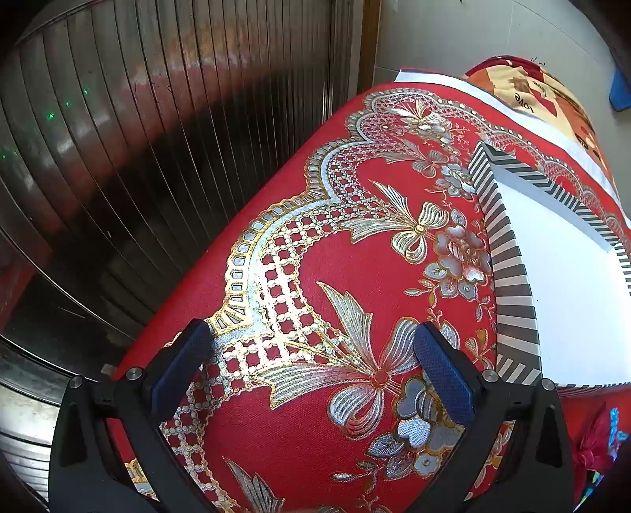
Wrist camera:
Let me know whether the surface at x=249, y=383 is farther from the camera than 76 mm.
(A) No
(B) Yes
B
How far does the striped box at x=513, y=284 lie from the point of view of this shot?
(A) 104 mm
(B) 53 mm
A
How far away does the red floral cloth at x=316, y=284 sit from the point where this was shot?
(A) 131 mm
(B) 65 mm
A
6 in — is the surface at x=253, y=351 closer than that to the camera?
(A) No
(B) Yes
B
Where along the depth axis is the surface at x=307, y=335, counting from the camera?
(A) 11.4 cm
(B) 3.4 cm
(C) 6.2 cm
A
